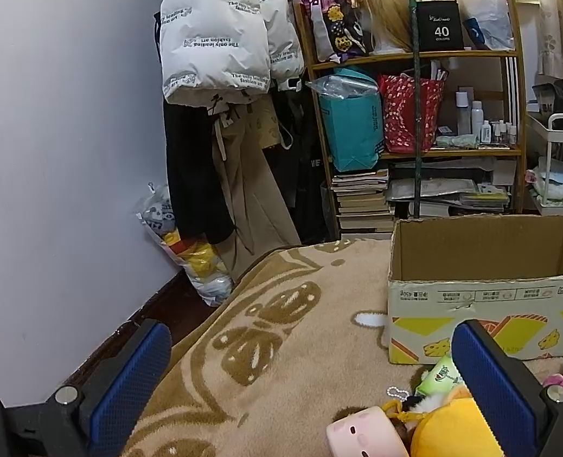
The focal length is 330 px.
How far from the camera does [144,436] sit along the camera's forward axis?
314mm

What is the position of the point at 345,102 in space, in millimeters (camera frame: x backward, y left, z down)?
(-941, -186, -378)

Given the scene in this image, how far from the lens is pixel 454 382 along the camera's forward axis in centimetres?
26.0

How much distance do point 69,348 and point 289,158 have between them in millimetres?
1037

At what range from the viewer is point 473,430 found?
0.181 m

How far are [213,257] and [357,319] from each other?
2.702ft

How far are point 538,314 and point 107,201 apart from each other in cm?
116.5

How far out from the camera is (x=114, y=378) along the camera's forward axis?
7.5 cm

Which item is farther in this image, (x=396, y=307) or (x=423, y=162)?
(x=423, y=162)

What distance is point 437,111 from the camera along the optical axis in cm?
94.0

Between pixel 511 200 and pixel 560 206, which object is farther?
pixel 511 200

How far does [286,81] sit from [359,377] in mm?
870

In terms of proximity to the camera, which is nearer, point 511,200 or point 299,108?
point 511,200

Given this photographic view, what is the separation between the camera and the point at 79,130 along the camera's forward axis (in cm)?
91.8

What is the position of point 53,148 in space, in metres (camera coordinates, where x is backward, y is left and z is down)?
(-0.848, 0.717, -0.245)

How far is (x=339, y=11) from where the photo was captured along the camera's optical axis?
0.860 metres

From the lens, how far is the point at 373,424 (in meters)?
0.223
